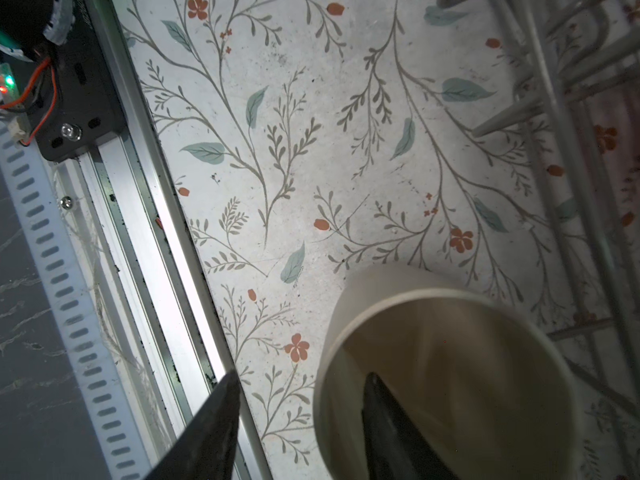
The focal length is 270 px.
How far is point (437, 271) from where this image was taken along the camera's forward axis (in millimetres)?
186

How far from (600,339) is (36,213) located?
0.413 metres

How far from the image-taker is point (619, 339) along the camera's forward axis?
0.183 meters

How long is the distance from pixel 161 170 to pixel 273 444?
0.695 feet

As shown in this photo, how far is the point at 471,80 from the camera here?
174 millimetres

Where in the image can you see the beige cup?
[471,332]

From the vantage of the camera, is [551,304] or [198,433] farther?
[551,304]

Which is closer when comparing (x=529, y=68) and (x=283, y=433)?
(x=529, y=68)

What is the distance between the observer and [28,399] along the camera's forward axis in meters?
0.216

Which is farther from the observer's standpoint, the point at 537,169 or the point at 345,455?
the point at 537,169

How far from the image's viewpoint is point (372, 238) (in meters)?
0.187

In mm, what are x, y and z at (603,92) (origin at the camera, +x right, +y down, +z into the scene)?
(167, -82, 170)

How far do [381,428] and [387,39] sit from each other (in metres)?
0.199

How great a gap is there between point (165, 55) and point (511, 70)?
0.758 ft

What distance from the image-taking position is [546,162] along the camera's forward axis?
176 millimetres

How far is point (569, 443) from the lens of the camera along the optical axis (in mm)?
85

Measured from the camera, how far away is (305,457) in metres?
0.205

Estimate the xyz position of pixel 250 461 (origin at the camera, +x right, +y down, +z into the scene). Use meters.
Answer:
(-0.054, 0.159, 0.207)
